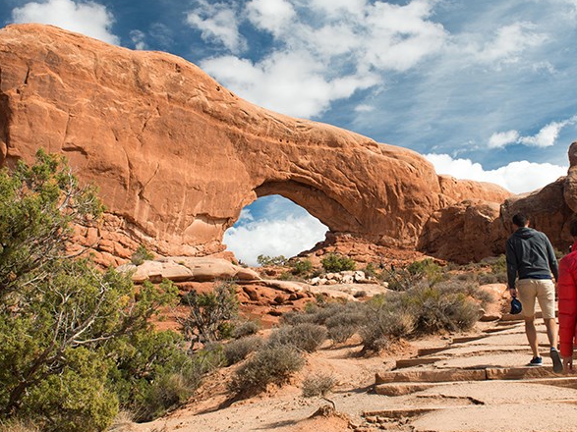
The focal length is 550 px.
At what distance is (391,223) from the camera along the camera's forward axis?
32635mm

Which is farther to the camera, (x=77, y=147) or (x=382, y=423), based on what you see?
(x=77, y=147)

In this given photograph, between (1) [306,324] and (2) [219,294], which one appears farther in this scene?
(2) [219,294]

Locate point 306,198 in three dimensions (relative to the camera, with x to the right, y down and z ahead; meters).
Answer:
(1.03, -0.97, 31.24)

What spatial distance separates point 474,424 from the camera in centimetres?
419

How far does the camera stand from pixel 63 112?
72.3 ft

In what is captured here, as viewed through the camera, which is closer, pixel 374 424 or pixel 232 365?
pixel 374 424

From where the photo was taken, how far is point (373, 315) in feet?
38.7

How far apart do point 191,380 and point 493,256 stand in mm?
24953

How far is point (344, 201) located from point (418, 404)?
2635 centimetres

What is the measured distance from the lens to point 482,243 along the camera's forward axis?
102 ft

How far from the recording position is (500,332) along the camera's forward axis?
942cm

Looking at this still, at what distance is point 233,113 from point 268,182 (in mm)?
4217

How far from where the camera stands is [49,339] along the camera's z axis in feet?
19.5

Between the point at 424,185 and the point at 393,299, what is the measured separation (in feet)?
67.2

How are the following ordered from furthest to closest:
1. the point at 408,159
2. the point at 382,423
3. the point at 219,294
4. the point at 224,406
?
the point at 408,159, the point at 219,294, the point at 224,406, the point at 382,423

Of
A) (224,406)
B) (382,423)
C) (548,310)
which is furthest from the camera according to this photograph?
(224,406)

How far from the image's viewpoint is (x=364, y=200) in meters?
31.8

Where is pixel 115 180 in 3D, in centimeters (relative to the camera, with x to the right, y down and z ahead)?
(-699, -146, 2299)

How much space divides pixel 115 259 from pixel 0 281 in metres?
15.5

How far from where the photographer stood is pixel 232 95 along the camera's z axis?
27.6 meters

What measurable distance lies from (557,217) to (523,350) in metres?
23.3

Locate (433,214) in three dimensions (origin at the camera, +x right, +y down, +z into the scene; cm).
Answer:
(899, -9, 3363)
